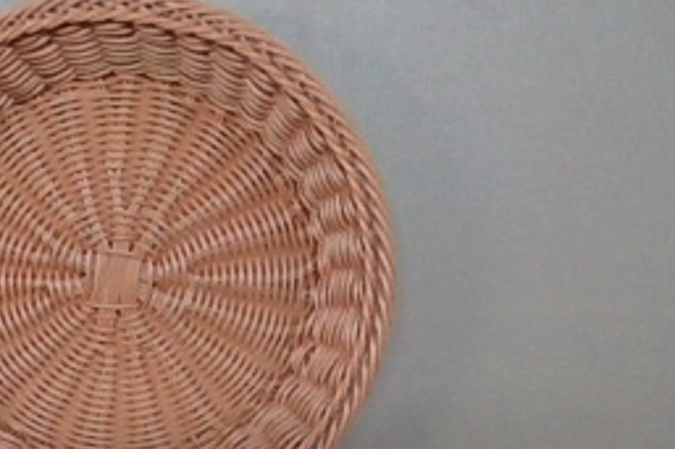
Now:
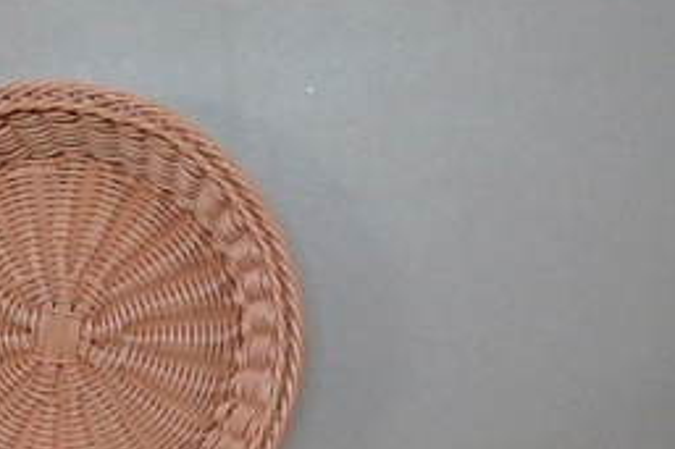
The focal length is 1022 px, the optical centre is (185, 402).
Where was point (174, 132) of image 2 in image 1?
[244, 42]
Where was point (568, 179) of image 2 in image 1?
out of view
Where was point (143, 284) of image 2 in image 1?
[207, 218]
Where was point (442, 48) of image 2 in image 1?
out of view
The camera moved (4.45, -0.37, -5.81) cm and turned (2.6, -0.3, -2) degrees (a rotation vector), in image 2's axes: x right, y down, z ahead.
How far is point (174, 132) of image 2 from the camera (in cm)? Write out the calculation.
Match in image 1: (244, 42)
Lens distortion: small
Without the rotation = (244, 42) rotated by (-2.6, 0.3, 2) degrees = (260, 96)
Shift in x = 260 - 174 = 86 px
Pixels from centre = 260 - 185 = 75 px
Depth = (focal length · move right - pixels from centre · move ahead) / shift = (1022 · 4.45 - 75 · (-5.81)) / 86 = (4547.9 - (-435.75)) / 86 = 4983.65 / 86 = 57.9 cm
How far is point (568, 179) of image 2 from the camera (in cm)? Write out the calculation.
Match in image 1: out of view, so can't triangulate
Estimated depth ≈ 62.9 cm
